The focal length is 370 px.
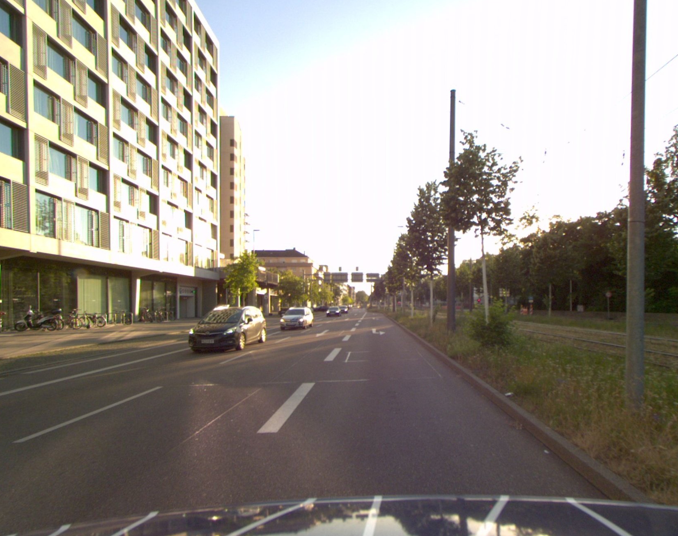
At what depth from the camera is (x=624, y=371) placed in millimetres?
6742

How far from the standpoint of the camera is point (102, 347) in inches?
673

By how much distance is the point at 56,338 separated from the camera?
774 inches

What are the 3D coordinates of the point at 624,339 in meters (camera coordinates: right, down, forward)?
(11.27, 2.77, 13.32)

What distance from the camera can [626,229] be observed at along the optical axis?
18.3 metres

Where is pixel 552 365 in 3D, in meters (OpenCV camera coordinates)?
(4.70, 2.10, 7.51)

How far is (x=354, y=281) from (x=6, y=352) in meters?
54.2

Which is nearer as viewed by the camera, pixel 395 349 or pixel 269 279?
pixel 395 349

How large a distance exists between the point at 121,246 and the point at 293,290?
27.1 m

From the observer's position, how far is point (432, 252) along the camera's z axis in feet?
60.7

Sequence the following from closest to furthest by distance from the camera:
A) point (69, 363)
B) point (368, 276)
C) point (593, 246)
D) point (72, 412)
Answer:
point (72, 412), point (69, 363), point (593, 246), point (368, 276)

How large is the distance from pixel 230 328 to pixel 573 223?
4902cm

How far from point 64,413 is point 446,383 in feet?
22.8

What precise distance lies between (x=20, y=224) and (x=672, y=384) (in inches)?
1048

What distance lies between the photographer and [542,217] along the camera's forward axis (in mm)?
72208

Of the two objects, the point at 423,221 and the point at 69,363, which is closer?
the point at 69,363

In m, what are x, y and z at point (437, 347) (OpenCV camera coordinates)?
(3.28, 2.60, 11.71)

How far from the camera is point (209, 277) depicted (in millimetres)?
41259

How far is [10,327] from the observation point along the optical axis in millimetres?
24184

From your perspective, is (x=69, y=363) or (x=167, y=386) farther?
(x=69, y=363)

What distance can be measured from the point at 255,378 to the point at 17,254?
18.9 m

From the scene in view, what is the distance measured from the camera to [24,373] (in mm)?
11276

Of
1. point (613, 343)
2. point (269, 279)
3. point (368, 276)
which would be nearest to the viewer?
point (613, 343)
